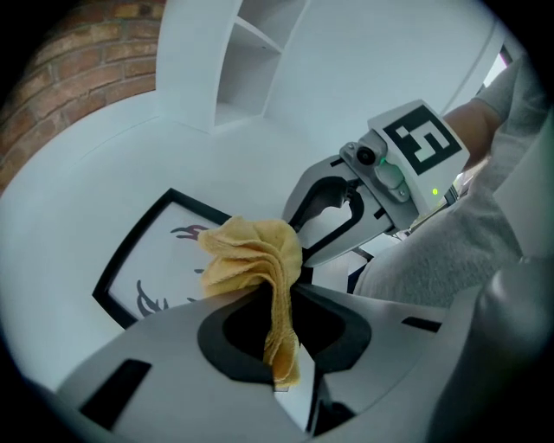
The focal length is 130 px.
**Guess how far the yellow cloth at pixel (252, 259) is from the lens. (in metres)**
I'd estimate 0.10 m.

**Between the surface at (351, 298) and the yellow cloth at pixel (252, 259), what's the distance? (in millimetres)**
The distance is about 71 mm.

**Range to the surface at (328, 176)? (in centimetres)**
13 cm, roughly.

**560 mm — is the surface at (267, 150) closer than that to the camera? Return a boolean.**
true

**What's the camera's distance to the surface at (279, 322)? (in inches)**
Approximately 3 in.

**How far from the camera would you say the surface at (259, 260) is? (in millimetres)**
That's 97 mm.

